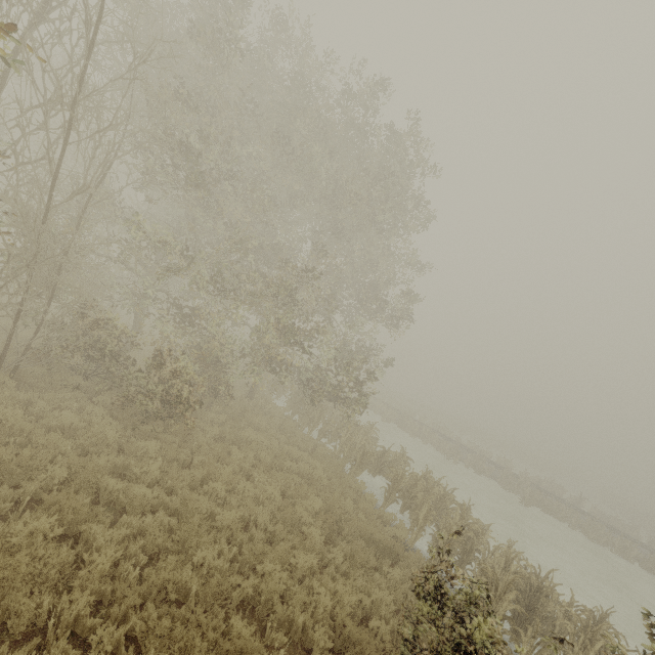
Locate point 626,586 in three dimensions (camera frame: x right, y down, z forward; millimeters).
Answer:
(16867, 14618, 18453)

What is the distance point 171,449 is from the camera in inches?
336

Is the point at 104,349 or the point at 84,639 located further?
the point at 104,349

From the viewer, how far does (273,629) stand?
17.9 feet

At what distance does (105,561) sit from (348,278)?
15.7m

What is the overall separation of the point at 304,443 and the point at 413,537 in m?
5.50

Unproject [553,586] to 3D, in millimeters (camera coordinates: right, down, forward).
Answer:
(5943, 6833, 8625)

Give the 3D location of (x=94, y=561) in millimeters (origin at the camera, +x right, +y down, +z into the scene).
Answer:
(-3752, 3768, 5277)

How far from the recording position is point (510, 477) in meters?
26.5

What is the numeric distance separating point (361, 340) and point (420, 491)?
904cm

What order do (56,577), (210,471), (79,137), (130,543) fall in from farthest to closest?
(210,471)
(79,137)
(130,543)
(56,577)

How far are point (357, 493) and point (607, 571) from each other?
62.9 feet

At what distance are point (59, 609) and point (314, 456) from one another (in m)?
9.67

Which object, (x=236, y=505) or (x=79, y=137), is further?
(x=236, y=505)

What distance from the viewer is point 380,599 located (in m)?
6.97

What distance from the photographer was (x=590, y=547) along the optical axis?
22859 mm

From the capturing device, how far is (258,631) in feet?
18.1

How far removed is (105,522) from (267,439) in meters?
7.03

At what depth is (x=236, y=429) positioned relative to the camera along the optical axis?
1162 centimetres

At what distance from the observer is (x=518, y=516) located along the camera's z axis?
22047 millimetres

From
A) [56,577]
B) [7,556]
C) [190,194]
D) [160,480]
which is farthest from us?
[190,194]

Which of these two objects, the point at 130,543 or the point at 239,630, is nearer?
the point at 239,630

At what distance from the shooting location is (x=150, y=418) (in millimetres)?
10523
